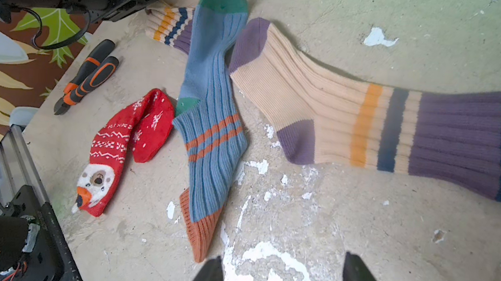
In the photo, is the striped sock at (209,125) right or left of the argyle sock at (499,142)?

left

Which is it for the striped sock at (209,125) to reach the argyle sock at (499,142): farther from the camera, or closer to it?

closer

